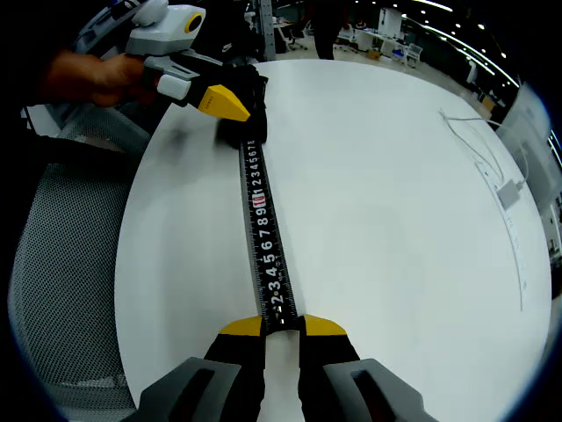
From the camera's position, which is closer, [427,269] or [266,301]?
[266,301]

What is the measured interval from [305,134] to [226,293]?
0.625 ft

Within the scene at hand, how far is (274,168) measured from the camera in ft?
0.602

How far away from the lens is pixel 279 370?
109mm

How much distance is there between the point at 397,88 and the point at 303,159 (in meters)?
0.358

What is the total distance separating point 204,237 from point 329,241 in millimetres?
110

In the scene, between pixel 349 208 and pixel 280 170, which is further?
pixel 280 170

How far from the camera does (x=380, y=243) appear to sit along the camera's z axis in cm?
14.6

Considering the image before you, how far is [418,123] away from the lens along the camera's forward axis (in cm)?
22.3

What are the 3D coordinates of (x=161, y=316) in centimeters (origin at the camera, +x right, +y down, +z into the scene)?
(-11.1, 8.5, 12.7)

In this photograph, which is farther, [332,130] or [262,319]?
[332,130]

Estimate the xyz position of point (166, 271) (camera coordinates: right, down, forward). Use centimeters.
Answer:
(-10.9, 4.4, 14.5)

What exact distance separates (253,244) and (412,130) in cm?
28.7

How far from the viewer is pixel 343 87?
0.865 ft

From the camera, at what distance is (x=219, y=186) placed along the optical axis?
0.588 feet

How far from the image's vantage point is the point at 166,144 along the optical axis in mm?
221

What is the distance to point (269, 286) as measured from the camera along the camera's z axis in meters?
0.114
